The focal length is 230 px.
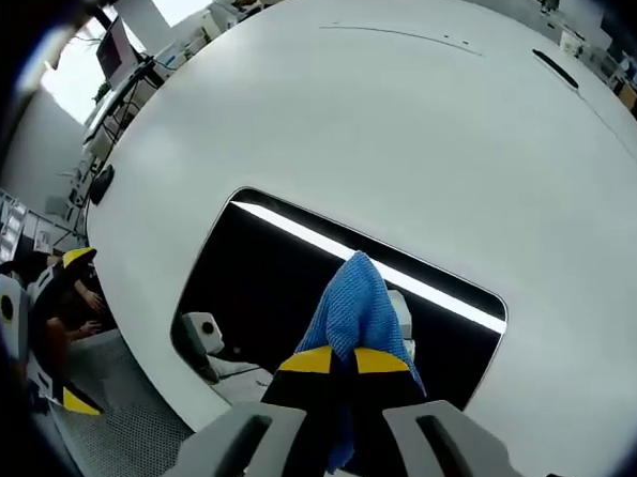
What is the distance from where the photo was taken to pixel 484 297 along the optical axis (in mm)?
110

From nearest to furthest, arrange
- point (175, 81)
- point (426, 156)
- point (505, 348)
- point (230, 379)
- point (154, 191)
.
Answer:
point (505, 348)
point (230, 379)
point (426, 156)
point (154, 191)
point (175, 81)

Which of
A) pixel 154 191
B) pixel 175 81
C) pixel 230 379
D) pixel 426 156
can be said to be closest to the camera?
pixel 230 379

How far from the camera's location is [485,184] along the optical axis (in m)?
0.14

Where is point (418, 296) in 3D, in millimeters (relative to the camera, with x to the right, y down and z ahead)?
(59, 35, 122)

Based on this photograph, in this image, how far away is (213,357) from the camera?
14.4 cm

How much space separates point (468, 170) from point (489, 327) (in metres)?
0.12

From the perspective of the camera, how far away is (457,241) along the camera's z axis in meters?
0.13

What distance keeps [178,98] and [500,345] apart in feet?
1.89

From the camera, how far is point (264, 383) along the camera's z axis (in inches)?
5.09

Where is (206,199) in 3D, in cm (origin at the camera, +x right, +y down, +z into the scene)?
(-10.9, -3.8, 19.8)

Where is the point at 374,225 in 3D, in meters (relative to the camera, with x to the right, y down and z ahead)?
(0.037, -0.009, 0.148)

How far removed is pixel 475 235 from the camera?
0.421 ft

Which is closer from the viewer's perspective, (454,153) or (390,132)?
(454,153)

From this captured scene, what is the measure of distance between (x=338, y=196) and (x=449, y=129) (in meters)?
0.12

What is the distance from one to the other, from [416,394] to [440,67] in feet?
1.08

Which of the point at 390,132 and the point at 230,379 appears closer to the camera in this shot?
the point at 230,379

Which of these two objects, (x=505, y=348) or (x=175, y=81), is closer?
(x=505, y=348)

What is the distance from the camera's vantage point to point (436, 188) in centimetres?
14.6

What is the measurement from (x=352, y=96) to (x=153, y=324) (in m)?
0.31

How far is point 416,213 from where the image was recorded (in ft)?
0.47

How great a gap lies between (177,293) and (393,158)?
0.22 meters

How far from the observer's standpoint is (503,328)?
100 millimetres
